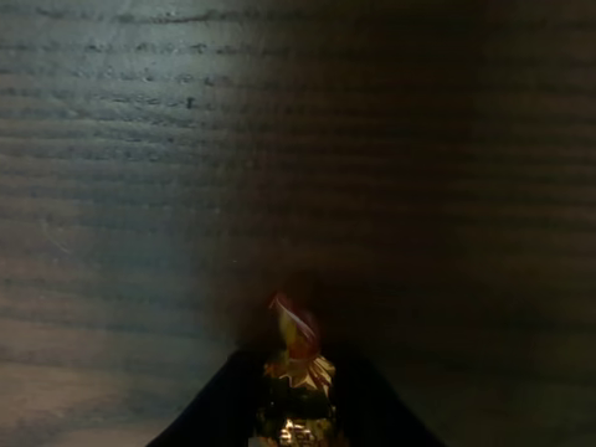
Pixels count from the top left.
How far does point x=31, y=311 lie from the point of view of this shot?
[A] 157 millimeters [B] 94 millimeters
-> B
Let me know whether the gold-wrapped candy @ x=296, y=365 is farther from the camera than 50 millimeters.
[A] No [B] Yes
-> B
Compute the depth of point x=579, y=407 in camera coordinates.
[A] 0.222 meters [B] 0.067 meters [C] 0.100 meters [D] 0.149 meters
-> C
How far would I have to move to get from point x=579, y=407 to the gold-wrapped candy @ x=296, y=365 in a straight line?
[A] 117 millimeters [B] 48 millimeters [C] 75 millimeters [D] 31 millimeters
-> C
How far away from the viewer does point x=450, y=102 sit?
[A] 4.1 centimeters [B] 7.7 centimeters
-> B
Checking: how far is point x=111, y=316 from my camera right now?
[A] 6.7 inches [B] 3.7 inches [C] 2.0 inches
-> B
